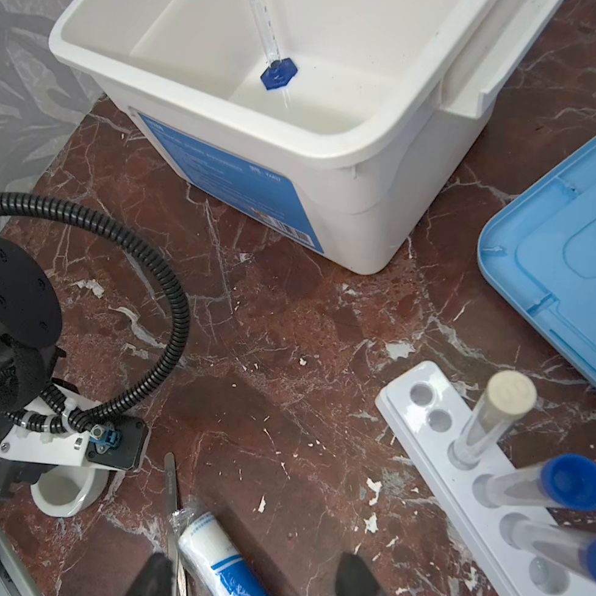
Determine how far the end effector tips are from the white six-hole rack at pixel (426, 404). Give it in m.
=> 0.204
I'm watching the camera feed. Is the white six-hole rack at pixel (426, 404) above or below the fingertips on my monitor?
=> above
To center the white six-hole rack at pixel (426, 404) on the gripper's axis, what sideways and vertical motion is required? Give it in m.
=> right 0.116; down 0.067
